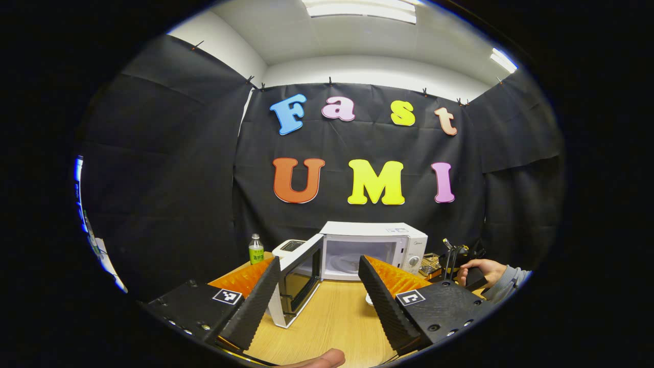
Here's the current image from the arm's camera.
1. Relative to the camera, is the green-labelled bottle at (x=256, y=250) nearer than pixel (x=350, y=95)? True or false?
True
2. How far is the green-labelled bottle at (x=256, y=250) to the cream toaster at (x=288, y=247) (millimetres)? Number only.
131
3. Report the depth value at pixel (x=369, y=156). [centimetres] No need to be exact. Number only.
96
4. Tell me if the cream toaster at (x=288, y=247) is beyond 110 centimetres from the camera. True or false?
False
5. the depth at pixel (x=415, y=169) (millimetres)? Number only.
915
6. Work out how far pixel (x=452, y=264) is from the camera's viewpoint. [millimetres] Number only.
242
